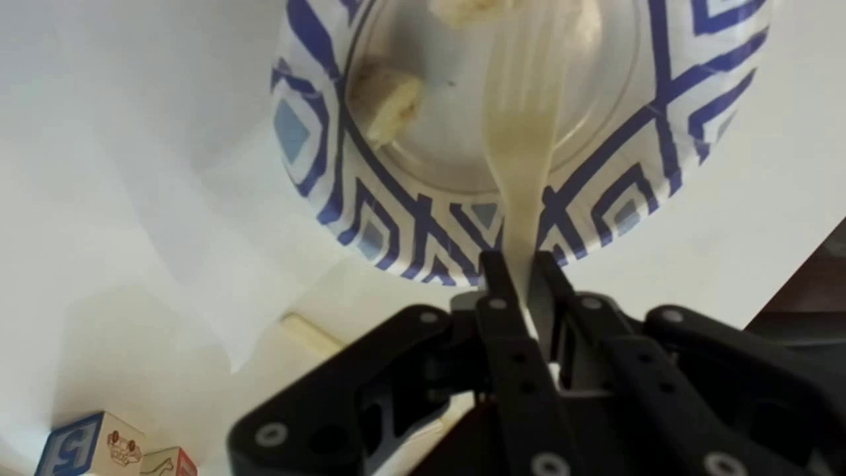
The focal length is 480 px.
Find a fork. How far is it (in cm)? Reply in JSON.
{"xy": [530, 141], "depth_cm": 16.6}
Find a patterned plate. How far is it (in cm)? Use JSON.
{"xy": [404, 199], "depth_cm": 17.4}
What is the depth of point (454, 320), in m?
0.127
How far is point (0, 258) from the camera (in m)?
0.170
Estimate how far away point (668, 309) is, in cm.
12.4
